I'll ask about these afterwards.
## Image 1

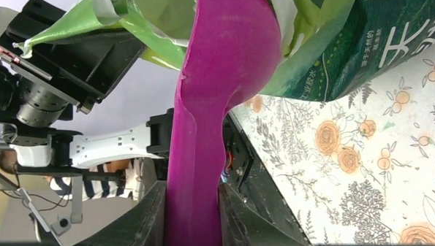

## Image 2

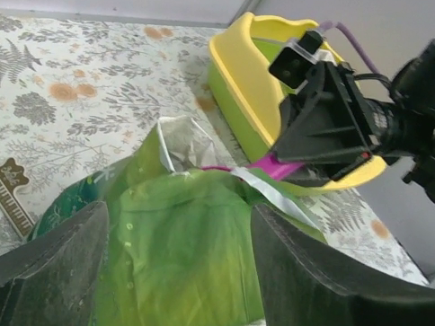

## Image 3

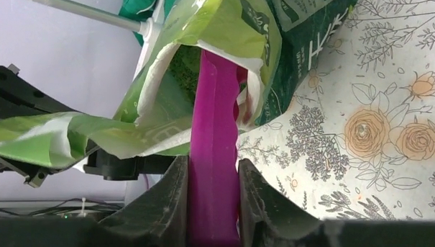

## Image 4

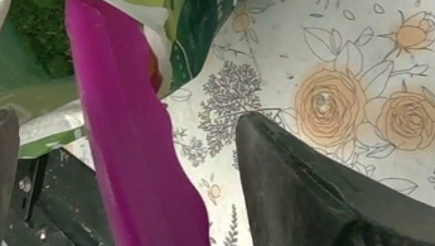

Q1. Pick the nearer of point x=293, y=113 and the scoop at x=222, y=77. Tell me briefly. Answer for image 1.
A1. Looks like the scoop at x=222, y=77.

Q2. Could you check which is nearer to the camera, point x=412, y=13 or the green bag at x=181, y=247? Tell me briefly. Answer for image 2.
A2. Looks like the green bag at x=181, y=247.

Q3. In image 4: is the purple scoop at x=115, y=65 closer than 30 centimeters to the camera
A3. Yes.

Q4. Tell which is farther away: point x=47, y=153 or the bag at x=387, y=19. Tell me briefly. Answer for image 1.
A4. I'd go with point x=47, y=153.

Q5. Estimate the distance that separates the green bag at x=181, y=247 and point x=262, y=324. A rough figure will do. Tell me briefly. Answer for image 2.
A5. It comes to 33 centimeters.

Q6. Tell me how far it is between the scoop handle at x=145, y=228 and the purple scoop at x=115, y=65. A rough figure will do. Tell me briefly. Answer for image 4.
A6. It's about 5 centimeters.

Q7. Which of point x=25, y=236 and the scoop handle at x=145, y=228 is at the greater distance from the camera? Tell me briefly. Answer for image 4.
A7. That would be point x=25, y=236.

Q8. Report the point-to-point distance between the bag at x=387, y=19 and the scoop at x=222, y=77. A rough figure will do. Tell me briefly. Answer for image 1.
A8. It's about 13 centimeters.

